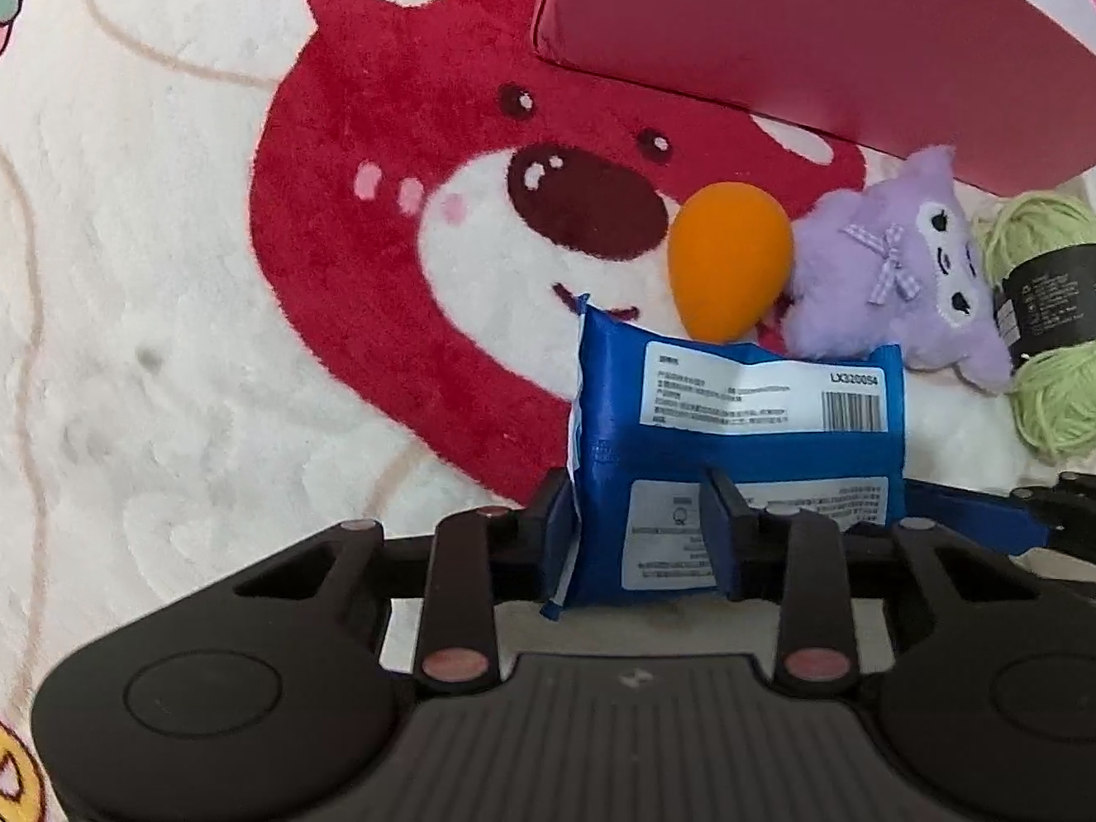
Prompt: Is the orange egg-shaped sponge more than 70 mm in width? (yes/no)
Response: No.

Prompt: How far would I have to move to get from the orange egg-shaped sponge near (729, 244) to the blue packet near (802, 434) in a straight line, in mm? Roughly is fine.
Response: 59 mm.

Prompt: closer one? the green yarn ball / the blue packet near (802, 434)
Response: The blue packet.

